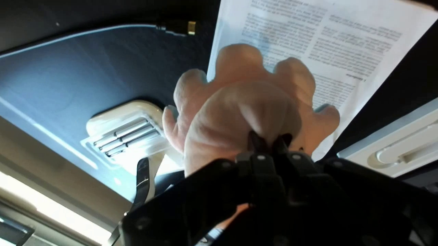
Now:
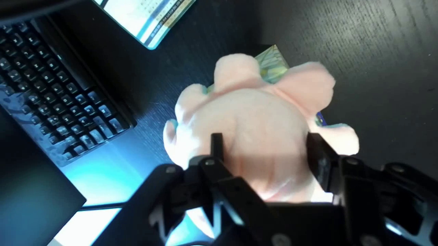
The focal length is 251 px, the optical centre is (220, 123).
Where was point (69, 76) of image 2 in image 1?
out of view
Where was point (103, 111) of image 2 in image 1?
out of view
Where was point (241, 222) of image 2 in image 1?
on the gripper
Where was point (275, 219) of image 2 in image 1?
on the gripper
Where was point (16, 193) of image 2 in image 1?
out of view
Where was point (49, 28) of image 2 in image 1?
out of view
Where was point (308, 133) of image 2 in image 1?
moved
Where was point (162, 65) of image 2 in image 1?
out of view
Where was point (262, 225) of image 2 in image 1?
on the gripper
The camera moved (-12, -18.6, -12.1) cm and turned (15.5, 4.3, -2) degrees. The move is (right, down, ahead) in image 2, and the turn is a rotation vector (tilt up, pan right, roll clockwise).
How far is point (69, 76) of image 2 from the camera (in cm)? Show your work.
In image 1: out of view, so can't triangulate
Depth ≈ 35.1 cm
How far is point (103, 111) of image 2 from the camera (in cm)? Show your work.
In image 1: out of view, so can't triangulate
Depth ≈ 36.8 cm
